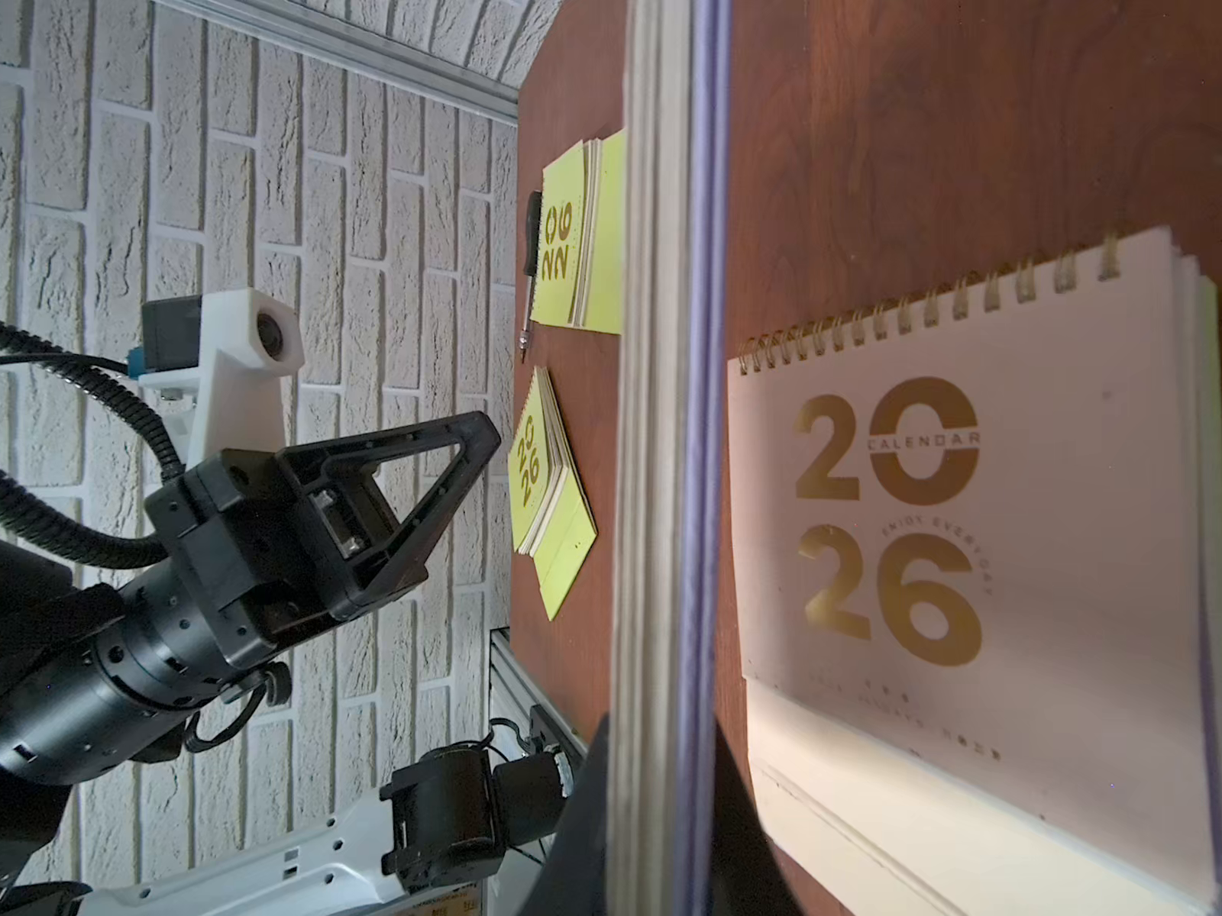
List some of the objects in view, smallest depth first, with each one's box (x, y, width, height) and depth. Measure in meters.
1. yellow desk calendar: [531, 131, 95, 204]; 0.461 m
2. yellow desk calendar: [509, 367, 88, 253]; 0.522 m

